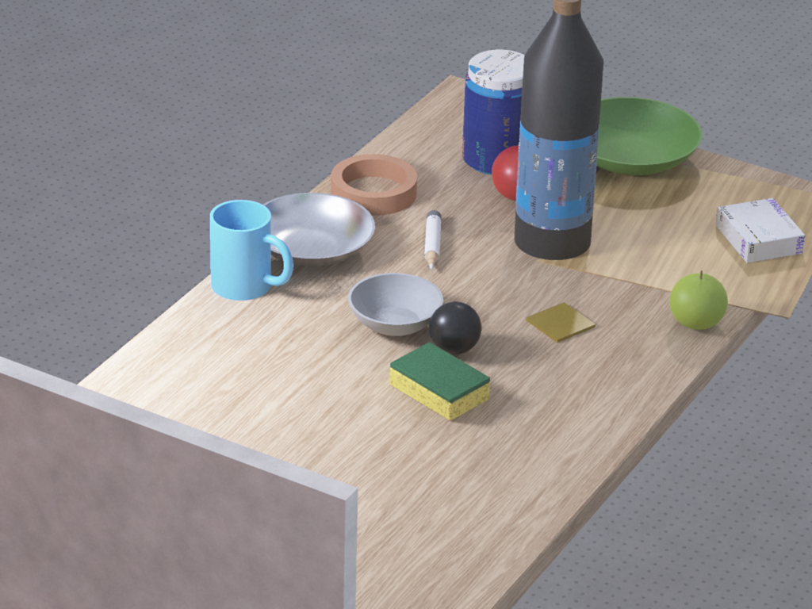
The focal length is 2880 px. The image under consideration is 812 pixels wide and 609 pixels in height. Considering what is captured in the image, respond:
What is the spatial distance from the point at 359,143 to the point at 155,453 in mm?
2539

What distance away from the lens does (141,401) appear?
9.868ft

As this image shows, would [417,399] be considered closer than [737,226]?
Yes

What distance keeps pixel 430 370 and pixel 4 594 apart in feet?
1.948

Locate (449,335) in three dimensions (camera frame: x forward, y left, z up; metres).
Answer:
(3.062, -0.046, -0.033)

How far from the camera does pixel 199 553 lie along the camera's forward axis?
2456 mm

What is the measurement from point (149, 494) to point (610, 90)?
2.772 meters

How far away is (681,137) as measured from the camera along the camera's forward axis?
3467mm

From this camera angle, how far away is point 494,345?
122.58 inches

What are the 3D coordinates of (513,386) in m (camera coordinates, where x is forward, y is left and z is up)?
(3.049, -0.114, -0.087)

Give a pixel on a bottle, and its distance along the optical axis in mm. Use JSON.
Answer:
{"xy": [558, 138], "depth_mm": 3173}

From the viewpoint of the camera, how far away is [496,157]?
3397 millimetres

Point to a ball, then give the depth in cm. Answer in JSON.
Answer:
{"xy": [455, 327], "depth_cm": 306.0}

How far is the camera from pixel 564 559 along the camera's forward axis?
3979mm

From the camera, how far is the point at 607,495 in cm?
292.7

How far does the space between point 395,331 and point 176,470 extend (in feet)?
2.313

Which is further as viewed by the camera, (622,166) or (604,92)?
(604,92)

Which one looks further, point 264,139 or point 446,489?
point 264,139

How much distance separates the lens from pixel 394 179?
3.399m
